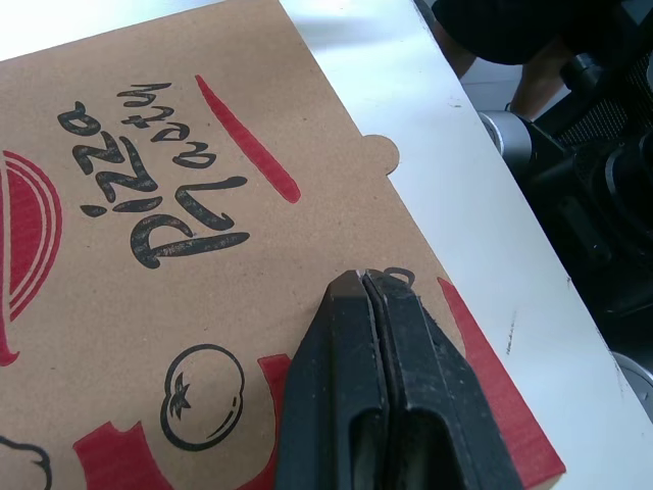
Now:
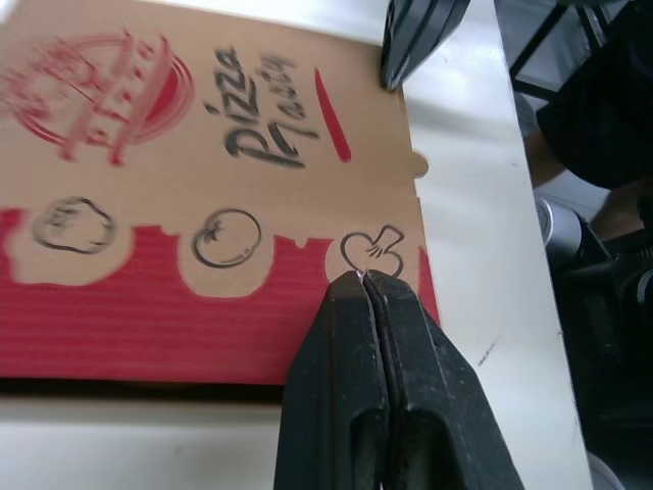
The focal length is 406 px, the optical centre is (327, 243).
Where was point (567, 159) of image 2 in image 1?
[476, 47]
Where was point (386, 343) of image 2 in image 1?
on the gripper
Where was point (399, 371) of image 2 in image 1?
on the gripper
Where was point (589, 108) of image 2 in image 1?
out of view
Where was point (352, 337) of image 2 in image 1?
on the gripper
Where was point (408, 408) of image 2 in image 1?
on the gripper
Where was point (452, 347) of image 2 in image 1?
on the gripper
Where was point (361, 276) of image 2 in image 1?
on the gripper
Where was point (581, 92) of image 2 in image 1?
out of view
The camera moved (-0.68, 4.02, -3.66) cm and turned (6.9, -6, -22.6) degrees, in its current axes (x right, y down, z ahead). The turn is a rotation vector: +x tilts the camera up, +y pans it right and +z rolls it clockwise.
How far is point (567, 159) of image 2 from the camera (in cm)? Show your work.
Same point in image 1: (476, 47)
Lens distortion: small
Without the rotation = (476, 47) rotated by (-6.9, 6, 22.6) degrees = (575, 174)
Disparity in y = 174 − 159 = 15 px
Pixels from centre = 174 − 243 = -69 px
Depth = (focal length × move down − pixels from centre × move ahead) ÷ disparity = (406 × 4.02 − (-69) × (-3.66)) ÷ 15 = (1632.12 − 252.54) ÷ 15 = 1379.58 ÷ 15 = 92.0 cm
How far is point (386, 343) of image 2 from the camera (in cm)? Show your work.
Same point in image 1: it moves with the camera, so can't triangulate
Estimated depth ≈ 6.5 cm
